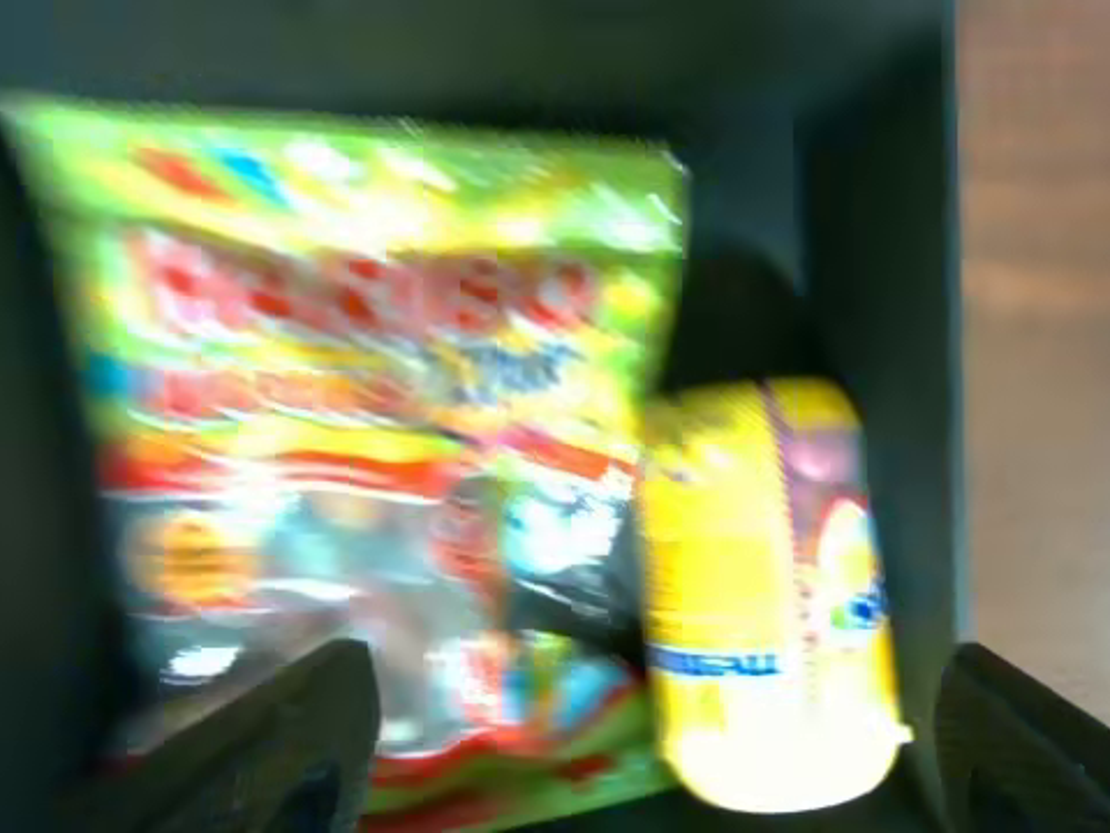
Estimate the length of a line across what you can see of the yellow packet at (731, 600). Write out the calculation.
Real size: about 5.3 cm
Edges: (645, 611), (882, 582)
Apparent size = sqrt((882 - 645)^2 + (611 - 582)^2) = 239 px
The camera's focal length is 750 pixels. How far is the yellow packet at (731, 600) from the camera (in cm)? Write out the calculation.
Depth = focal length * real size / apparent size = 750 * 5.3 / 239 = 16.6 cm
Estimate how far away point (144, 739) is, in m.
0.169
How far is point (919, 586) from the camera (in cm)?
16.4
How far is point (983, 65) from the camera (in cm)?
21.9
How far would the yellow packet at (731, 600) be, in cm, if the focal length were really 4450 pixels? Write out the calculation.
Depth = focal length * real size / apparent size = 4450 * 5.3 / 239 = 98.7 cm
